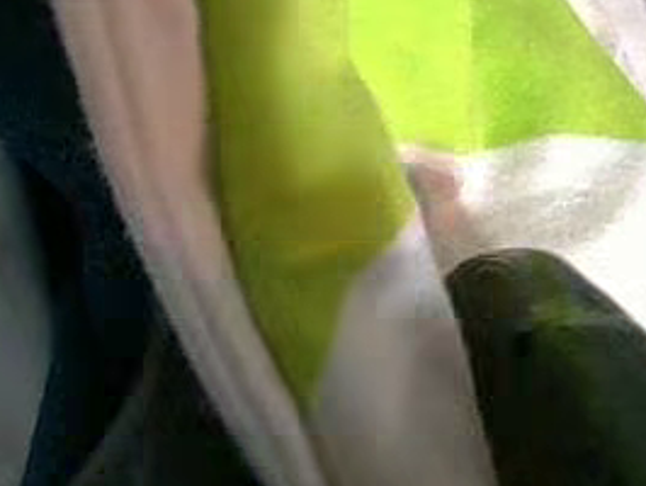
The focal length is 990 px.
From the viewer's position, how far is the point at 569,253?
0.366 feet

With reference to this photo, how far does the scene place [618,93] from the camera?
0.125 m

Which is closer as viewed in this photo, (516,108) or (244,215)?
(244,215)

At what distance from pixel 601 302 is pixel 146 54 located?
0.043 meters

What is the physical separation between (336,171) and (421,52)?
3.8 cm

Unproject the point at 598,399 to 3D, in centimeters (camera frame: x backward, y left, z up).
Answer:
(-6.6, -1.8, -1.0)

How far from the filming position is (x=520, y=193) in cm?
11.1

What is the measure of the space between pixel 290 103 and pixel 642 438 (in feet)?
0.104

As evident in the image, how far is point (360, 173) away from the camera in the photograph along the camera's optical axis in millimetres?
68

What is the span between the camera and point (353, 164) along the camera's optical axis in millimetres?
67

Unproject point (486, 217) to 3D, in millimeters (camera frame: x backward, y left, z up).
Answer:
(-108, -18, 3)

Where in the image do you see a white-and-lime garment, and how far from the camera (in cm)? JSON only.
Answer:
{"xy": [350, 144], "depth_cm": 6.8}

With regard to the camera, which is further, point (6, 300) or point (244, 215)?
point (6, 300)

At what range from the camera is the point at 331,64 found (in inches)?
2.73

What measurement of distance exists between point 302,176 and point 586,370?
24 millimetres

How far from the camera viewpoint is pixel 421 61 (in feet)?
0.330

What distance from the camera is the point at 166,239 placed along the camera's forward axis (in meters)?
0.064

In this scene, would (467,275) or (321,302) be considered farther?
(467,275)
